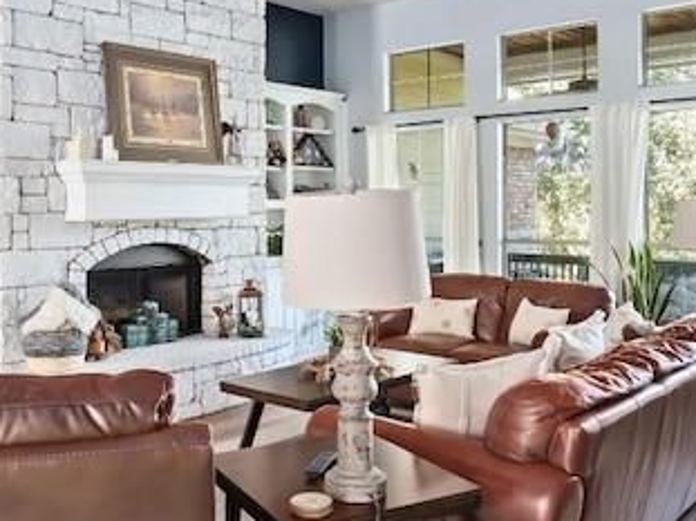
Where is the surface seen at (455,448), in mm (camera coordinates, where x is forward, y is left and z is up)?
(2475, -323, -565)

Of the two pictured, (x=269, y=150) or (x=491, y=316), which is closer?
(x=491, y=316)

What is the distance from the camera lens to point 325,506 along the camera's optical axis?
1936mm

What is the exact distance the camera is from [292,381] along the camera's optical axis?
421 cm

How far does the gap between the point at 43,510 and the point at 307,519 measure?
64cm

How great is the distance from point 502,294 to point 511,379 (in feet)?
10.5

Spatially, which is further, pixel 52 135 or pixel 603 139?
pixel 603 139

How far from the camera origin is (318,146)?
779cm

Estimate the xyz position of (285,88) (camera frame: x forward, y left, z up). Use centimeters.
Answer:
(709, 56, 155)

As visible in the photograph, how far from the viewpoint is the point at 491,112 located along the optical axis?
6.98 m

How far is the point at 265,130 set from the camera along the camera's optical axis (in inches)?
259

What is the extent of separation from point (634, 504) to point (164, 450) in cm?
186

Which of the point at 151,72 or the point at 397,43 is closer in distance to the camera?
the point at 151,72

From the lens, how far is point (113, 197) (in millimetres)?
5002

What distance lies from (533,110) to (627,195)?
1113 millimetres

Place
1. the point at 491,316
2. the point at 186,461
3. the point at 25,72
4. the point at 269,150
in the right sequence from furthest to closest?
the point at 269,150, the point at 491,316, the point at 25,72, the point at 186,461

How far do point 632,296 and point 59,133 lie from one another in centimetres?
412

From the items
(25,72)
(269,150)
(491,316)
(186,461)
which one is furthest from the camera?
(269,150)

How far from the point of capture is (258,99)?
6.23 metres

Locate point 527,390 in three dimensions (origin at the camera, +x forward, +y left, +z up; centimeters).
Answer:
(239, -52, -38)

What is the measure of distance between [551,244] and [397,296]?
5159mm

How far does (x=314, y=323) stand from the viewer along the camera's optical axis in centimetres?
700

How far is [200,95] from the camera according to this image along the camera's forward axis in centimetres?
567
